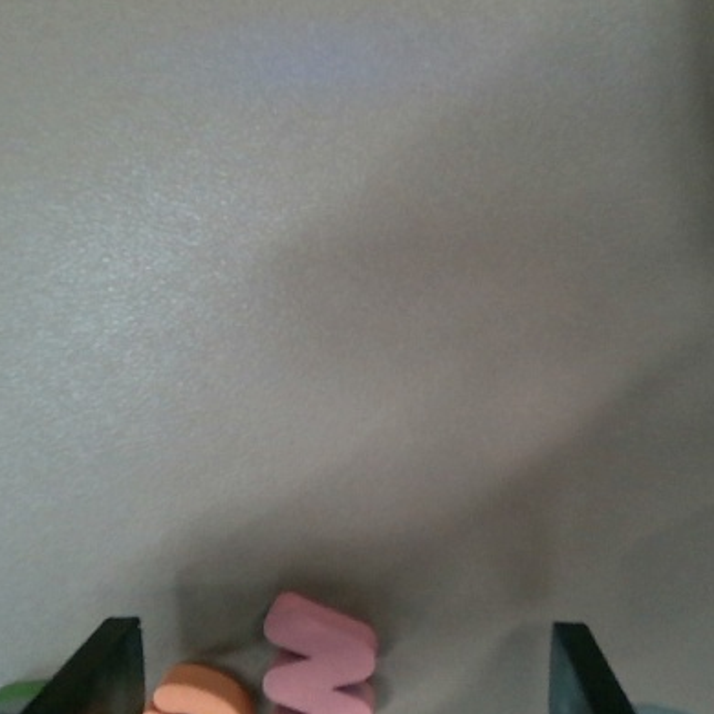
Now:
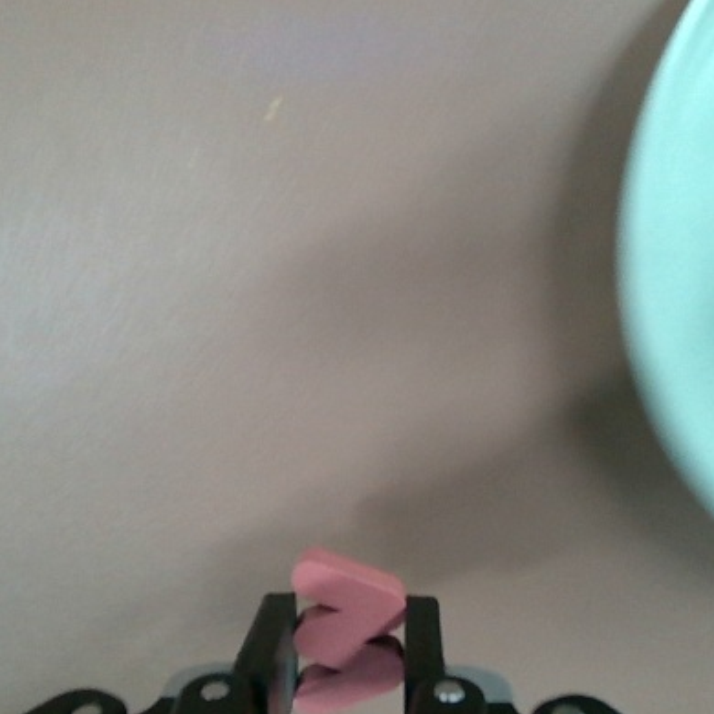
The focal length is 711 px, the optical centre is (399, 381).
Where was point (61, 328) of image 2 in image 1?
[49, 148]
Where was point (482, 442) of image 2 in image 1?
[618, 250]
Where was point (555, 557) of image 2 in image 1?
out of view
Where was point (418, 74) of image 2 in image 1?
out of view
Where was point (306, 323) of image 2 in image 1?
[364, 105]
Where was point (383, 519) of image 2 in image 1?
[490, 372]
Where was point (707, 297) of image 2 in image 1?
out of view
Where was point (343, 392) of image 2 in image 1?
[421, 198]
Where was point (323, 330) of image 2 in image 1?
[387, 113]
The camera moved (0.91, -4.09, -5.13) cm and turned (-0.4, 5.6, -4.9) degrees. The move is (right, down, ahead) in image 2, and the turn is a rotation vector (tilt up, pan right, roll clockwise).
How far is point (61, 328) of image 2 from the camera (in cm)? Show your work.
Match in image 1: (49, 148)
Lens distortion: small
With the camera's turn undone = (49, 148) rotated by (0.4, -5.6, 4.9) degrees = (-20, 96)
Shift in y = 96 - 328 = -232 px
Pixels from centre = 96 - 381 = -285 px
Depth = (focal length * move down - pixels from centre * move ahead) / shift = (711 * (-4.09) - (-285) * (-5.13)) / (-232) = (-2907.99 - 1462.05) / (-232) = -4370.04 / (-232) = 18.8 cm
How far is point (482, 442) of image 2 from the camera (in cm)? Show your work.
Match in image 1: (618, 250)
Lens distortion: small
With the camera's turn undone = (618, 250) rotated by (0.4, -5.6, 4.9) degrees = (554, 264)
Shift in y = 264 - 442 = -178 px
Pixels from centre = 264 - 381 = -117 px
Depth = (focal length * move down - pixels from centre * move ahead) / shift = (711 * (-4.09) - (-117) * (-5.13)) / (-178) = (-2907.99 - 600.21) / (-178) = -3508.2 / (-178) = 19.7 cm
